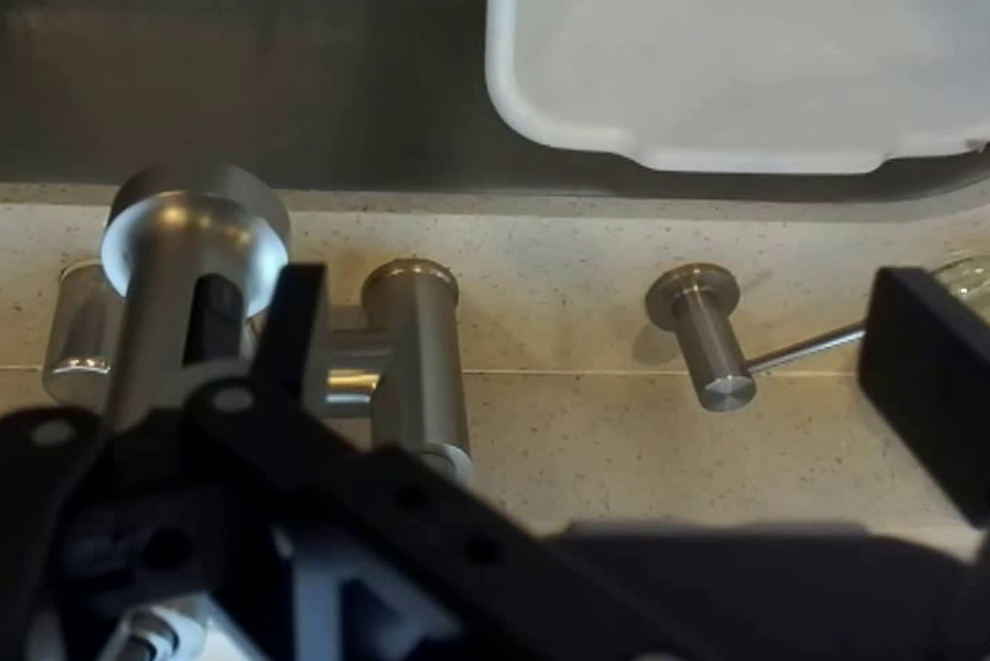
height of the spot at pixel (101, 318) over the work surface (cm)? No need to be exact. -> Roughly 3 centimeters.
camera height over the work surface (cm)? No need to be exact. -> Roughly 39 centimeters.
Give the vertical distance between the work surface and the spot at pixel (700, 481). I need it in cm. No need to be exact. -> Roughly 8 centimeters.
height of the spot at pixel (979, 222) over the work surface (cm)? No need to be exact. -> Roughly 0 centimeters.
